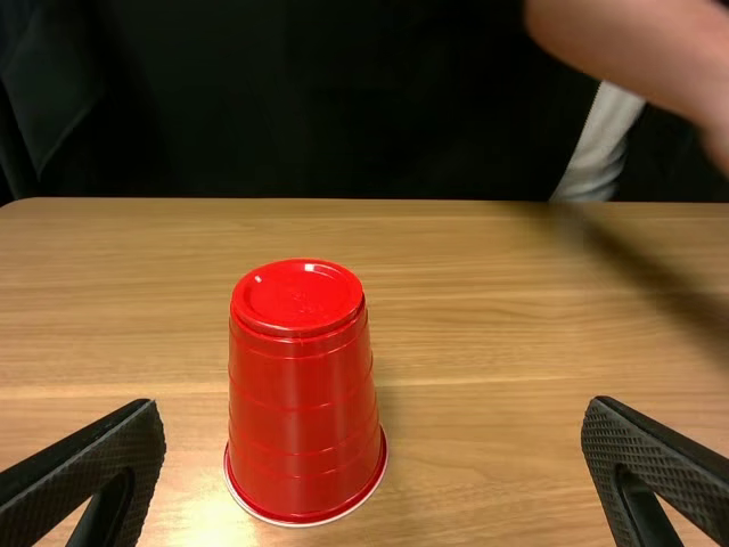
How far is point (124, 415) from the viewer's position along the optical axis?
2.94 inches

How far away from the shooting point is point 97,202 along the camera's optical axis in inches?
22.57

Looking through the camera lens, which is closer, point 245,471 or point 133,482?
point 133,482

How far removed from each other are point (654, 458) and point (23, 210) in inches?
26.63

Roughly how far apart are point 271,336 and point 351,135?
1.607 feet

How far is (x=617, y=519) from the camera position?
0.07 m

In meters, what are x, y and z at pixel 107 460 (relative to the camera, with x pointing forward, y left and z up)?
(0.066, 0.039, -0.029)

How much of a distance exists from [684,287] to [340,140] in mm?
449

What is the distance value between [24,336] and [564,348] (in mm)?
425

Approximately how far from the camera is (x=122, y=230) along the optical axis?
50.5 centimetres

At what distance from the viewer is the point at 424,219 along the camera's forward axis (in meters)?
0.57

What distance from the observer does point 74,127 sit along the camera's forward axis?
1.985ft

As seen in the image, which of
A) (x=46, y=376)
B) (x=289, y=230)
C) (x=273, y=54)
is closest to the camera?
(x=46, y=376)

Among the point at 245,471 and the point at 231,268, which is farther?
the point at 231,268

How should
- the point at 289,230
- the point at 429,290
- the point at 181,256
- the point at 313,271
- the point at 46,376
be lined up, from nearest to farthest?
the point at 313,271, the point at 46,376, the point at 429,290, the point at 181,256, the point at 289,230

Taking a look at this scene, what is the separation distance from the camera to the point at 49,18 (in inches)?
21.50

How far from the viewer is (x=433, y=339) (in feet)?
1.19

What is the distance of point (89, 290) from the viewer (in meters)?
0.40

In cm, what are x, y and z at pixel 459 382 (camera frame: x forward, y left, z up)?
(31.9, -6.5, -8.0)

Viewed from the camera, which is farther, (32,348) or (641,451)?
(32,348)

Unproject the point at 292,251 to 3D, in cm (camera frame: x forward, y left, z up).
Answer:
(48.2, 8.2, 2.2)

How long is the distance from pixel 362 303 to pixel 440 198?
1.633ft

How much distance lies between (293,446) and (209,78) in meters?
0.54
